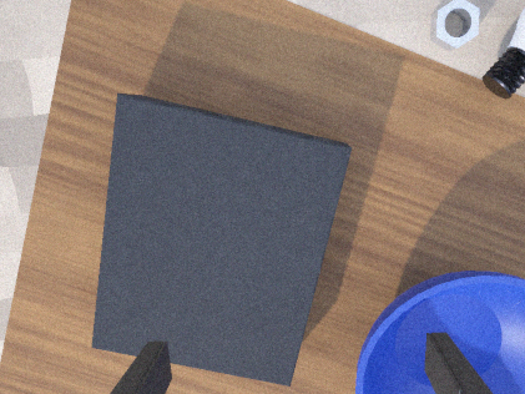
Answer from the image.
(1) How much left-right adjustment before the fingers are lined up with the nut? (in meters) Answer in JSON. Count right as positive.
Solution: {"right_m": 0.067}
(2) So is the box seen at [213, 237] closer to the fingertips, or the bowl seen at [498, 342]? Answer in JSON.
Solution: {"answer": "box"}
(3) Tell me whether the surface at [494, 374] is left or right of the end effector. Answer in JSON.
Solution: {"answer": "right"}
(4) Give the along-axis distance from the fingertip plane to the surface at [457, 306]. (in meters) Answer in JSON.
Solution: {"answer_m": 0.087}
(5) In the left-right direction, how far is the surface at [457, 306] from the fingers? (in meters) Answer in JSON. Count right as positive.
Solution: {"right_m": 0.076}
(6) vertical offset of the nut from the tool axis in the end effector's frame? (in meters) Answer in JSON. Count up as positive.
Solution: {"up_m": 0.089}
